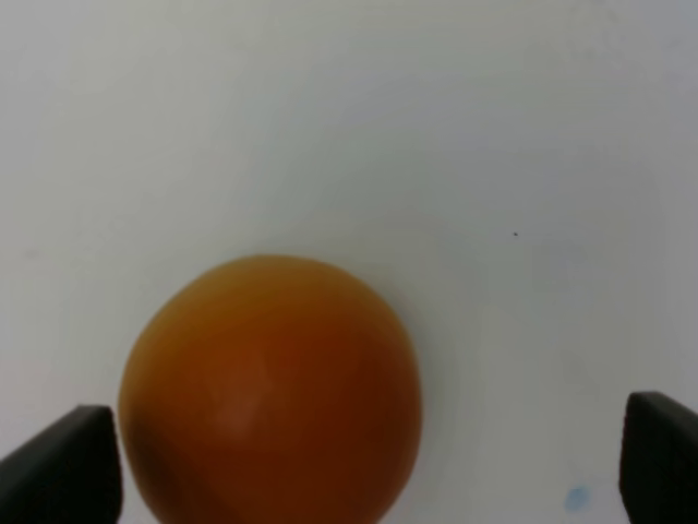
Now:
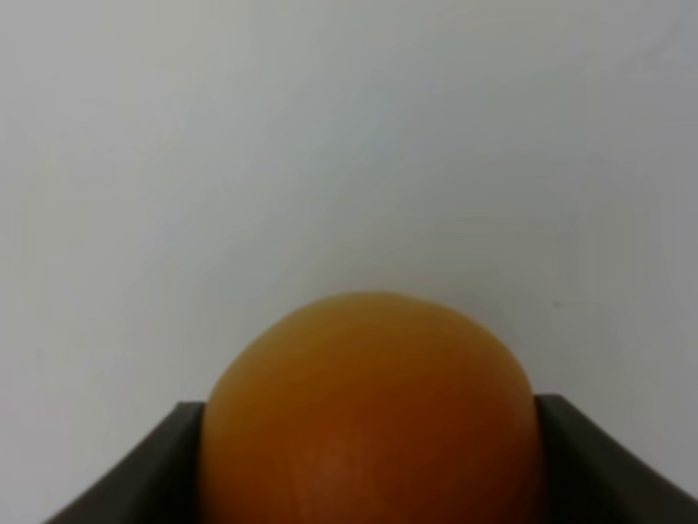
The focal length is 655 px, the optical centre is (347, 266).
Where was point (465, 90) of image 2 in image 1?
[435, 22]
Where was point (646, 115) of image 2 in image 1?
[602, 57]
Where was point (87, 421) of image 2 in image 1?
[43, 345]
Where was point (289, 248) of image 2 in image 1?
[257, 173]
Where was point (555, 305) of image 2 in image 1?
[512, 241]
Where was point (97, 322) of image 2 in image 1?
[58, 241]
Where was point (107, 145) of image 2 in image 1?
[76, 57]
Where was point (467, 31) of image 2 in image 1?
out of view
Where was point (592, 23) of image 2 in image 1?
out of view
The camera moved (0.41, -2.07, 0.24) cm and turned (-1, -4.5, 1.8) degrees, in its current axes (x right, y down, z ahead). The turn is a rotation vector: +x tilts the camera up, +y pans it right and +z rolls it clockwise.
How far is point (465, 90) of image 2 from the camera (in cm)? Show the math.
Same point in image 1: (435, 22)
Lens distortion: small
Without the rotation = (435, 22) rotated by (1, 4.5, -1.8) degrees = (481, 2)
Parallax in y = 2 - 90 = -88 px
Pixels from centre = 2 - 266 = -264 px
Depth = (focal length × move down - pixels from centre × move ahead) / parallax = (655 × (-2.07) - (-264) × 0.24) / (-88) = (-1355.85 - (-63.36)) / (-88) = -1292.49 / (-88) = 14.7 cm
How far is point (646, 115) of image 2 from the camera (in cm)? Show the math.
Same point in image 1: (602, 57)
Lens distortion: small
Without the rotation = (602, 57) rotated by (1, 4.5, -1.8) degrees = (658, 28)
Parallax in y = 28 - 115 = -87 px
Pixels from centre = 28 - 266 = -238 px
Depth = (focal length × move down - pixels from centre × move ahead) / parallax = (655 × (-2.07) - (-238) × 0.24) / (-87) = (-1355.85 - (-57.12)) / (-87) = -1298.73 / (-87) = 14.9 cm
